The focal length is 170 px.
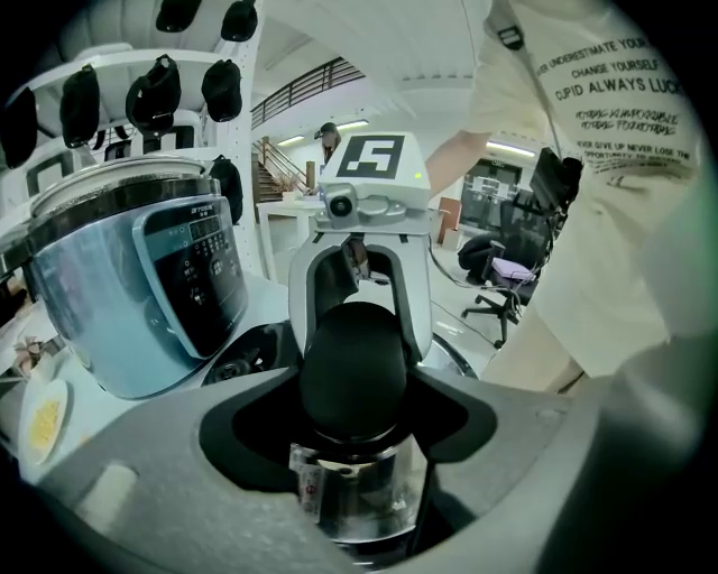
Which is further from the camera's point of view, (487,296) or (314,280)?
(487,296)

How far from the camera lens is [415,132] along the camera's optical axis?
2.909 meters

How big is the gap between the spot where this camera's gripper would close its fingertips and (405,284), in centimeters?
6.0

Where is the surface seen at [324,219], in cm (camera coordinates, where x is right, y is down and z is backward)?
(-2.6, -5.8, -14.4)

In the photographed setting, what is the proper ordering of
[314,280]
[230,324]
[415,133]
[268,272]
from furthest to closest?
[415,133] > [268,272] > [230,324] > [314,280]

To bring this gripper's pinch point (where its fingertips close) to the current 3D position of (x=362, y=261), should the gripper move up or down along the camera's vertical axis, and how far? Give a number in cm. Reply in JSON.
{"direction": "up", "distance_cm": 7.6}

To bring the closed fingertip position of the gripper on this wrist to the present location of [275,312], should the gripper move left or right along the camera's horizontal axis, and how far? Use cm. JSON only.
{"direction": "left", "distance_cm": 12.3}

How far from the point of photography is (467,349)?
1.047 metres

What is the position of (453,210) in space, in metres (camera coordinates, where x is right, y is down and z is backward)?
(2.132, -1.585, -3.151)

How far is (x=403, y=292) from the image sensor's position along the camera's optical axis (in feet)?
0.363

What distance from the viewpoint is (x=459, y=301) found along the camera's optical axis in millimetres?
1579

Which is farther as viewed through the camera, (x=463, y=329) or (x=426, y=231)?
(x=463, y=329)

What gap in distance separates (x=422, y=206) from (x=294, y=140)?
6.177 m

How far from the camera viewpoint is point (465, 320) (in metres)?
1.314

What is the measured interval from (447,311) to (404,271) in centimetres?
158.4

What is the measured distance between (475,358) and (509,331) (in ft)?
1.659

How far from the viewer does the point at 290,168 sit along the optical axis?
12.964 ft

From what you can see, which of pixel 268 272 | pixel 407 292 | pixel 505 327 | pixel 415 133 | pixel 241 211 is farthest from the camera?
pixel 415 133

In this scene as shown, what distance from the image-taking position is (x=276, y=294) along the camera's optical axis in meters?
0.279

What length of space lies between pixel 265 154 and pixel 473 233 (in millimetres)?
6899

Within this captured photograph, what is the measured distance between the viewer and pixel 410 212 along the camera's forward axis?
0.135 meters

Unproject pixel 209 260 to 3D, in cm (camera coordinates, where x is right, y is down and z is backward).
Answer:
(-13.3, -2.2, -12.8)

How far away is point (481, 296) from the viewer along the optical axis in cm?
147.2

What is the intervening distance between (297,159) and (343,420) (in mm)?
6009

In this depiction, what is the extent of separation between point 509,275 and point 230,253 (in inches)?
58.15

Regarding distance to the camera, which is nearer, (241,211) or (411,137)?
(411,137)

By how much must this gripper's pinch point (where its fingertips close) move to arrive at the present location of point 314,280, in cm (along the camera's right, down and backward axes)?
(-3.9, -5.6, -2.1)
